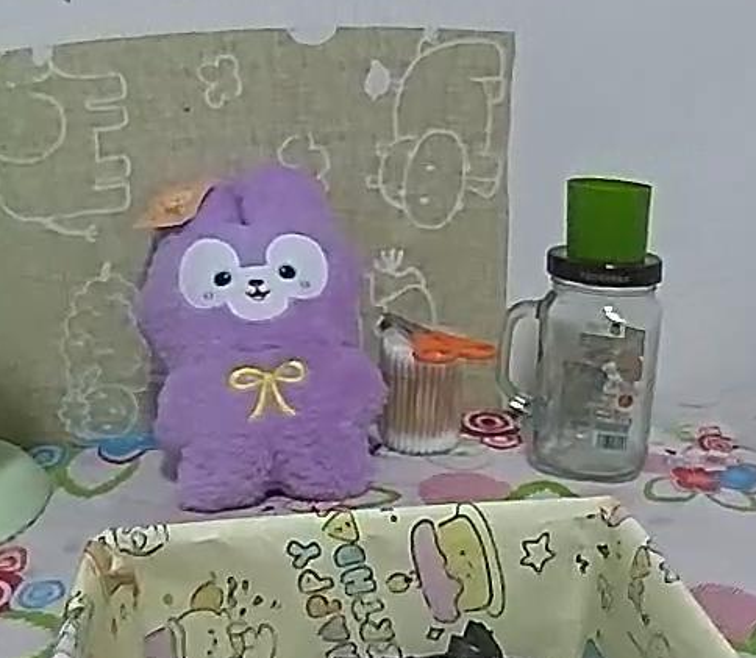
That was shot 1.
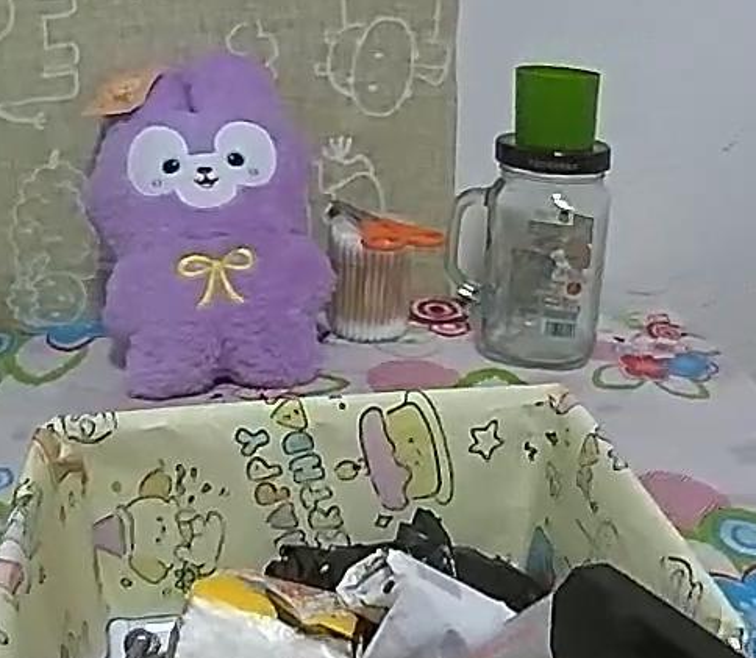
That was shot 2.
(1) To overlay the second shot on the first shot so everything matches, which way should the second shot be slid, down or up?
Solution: down
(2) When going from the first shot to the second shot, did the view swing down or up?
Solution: down
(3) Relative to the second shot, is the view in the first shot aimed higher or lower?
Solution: higher
